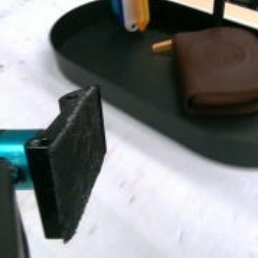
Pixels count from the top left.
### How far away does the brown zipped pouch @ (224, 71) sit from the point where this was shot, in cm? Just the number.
26.0

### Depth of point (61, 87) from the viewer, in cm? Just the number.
31.6

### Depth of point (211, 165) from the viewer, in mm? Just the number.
229

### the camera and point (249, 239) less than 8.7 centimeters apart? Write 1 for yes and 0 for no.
0

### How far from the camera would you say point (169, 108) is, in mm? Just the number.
277

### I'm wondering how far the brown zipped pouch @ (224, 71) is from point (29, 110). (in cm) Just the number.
17.6

